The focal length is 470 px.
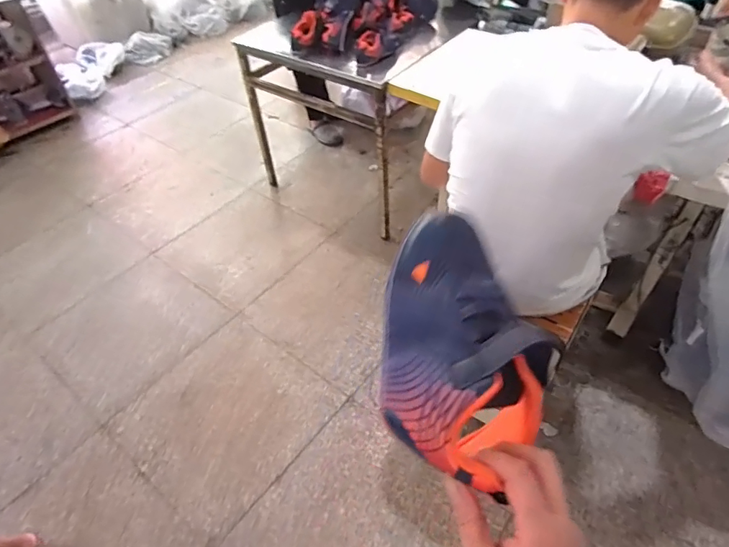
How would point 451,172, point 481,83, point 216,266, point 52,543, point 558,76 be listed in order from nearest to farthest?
point 558,76
point 481,83
point 451,172
point 52,543
point 216,266

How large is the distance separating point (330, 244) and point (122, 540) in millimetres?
1311

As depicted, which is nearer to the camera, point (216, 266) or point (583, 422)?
point (583, 422)

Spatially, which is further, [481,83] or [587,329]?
[587,329]

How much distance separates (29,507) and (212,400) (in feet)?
1.970

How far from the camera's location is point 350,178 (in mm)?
2400

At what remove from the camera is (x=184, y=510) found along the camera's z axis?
1.401m

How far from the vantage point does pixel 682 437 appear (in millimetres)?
1444

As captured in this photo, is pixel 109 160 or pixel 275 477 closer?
pixel 275 477

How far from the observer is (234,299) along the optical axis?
76.30 inches

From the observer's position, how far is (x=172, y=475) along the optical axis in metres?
1.464

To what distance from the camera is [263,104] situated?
275.0 centimetres

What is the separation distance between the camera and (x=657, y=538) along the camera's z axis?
1.322 meters

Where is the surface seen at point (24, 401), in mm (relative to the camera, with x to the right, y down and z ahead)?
(-1227, 464, 1668)

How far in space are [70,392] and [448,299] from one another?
5.777 feet

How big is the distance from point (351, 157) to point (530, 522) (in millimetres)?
2399

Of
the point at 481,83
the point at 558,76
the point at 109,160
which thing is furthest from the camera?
the point at 109,160

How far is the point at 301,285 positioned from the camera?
6.478ft

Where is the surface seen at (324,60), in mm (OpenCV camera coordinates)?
(-154, -827, 1814)

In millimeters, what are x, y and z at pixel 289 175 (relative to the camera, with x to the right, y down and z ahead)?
(-396, -517, 2462)

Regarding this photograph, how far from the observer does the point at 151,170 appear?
2523 mm

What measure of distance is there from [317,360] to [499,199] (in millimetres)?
1005

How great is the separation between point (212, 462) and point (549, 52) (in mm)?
1443
